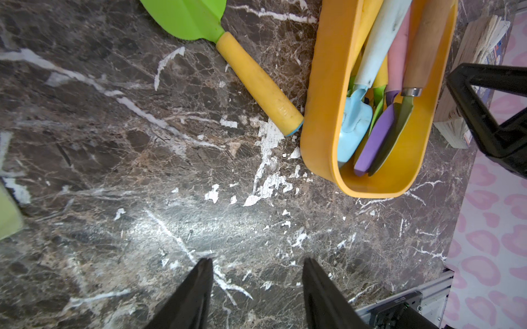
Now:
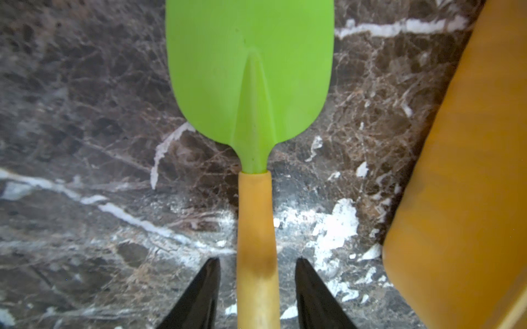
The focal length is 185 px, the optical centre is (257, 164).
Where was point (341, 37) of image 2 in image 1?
[259, 16]
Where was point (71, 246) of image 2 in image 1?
[92, 129]
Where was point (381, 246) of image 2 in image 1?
[299, 148]
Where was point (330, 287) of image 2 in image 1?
[274, 179]
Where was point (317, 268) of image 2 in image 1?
[264, 163]
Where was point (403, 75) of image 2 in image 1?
[292, 41]
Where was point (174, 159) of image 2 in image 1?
[170, 71]
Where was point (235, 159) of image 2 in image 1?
[208, 76]
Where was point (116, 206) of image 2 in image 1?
[129, 100]
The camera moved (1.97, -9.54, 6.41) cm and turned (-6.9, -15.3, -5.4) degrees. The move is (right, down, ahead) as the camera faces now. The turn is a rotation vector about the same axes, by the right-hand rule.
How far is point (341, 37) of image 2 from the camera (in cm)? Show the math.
Match in image 1: (259, 16)
Lens distortion: small, but non-square pixels can throw off triangulation
Estimated depth ≈ 9.2 cm
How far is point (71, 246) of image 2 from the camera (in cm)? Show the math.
Match in image 1: (92, 129)
Lens distortion: small
Corrected for the turn = (92, 129) rotated by (6.9, 15.3, 5.4) degrees = (166, 102)
Parallax in y = 102 − 246 = -144 px
Pixels from centre = 102 − 164 = -62 px
Depth = (focal length × move down − pixels from centre × move ahead) ÷ parallax = (185 × (-9.54) − (-62) × 6.41) ÷ (-144) = (-1764.9 − (-397.42)) ÷ (-144) = -1367.48 ÷ (-144) = 9.5 cm
